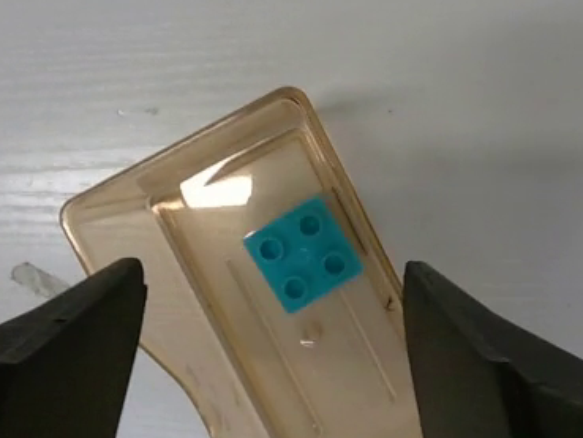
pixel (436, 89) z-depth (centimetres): 22.8
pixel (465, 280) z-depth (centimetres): 23.5
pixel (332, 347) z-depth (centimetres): 24.3
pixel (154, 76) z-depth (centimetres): 23.6
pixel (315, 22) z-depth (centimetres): 22.9
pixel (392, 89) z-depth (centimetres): 22.9
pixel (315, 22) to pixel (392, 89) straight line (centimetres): 3.8
